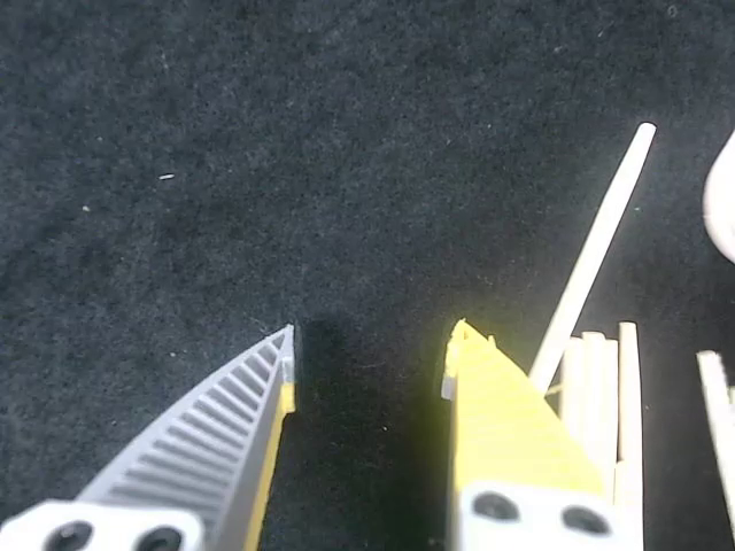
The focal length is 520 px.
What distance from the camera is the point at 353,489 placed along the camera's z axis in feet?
0.445

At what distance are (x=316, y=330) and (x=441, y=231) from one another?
1.59 inches

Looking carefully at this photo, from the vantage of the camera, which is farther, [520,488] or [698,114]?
[698,114]

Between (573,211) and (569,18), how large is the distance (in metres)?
0.049

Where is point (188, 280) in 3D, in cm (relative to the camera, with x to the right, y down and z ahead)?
(-4.0, 0.3, 12.7)

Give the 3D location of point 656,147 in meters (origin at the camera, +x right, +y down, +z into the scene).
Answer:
(0.079, -0.032, 0.138)

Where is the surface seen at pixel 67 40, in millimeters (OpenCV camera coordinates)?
(-66, -52, 120)

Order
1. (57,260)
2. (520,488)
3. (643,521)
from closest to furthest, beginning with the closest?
1. (520,488)
2. (57,260)
3. (643,521)

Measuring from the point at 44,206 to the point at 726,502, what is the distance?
19.7 cm

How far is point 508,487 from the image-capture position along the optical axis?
78mm

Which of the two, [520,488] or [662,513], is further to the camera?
[662,513]

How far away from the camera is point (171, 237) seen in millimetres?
126

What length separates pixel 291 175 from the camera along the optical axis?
12.8cm

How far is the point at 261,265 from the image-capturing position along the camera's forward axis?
0.129 m

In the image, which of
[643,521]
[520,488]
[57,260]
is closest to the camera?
[520,488]

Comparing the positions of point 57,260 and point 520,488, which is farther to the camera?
point 57,260

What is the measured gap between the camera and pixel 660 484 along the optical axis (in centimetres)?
14.5

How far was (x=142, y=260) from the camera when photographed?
0.412ft

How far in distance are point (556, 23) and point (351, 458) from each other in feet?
0.401

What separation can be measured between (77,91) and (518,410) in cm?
11.8

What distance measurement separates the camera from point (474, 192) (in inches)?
5.24

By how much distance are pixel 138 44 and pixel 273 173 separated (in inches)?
1.67

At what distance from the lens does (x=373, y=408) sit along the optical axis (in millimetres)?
134
